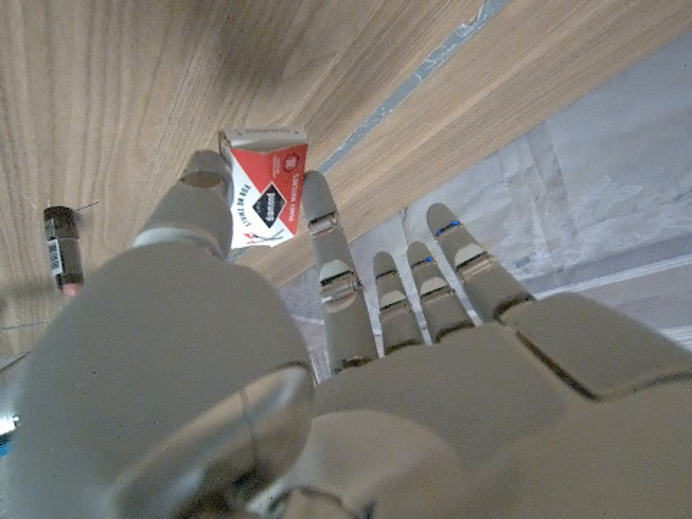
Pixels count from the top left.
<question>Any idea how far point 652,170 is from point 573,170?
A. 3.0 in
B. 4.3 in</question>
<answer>A.</answer>
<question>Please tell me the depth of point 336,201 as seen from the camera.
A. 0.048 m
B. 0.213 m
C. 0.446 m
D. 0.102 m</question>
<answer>C.</answer>
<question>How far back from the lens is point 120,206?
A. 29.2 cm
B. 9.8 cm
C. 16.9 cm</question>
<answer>A.</answer>
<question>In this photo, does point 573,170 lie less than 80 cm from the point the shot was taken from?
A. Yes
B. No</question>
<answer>A.</answer>
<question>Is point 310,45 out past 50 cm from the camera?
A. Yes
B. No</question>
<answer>B.</answer>
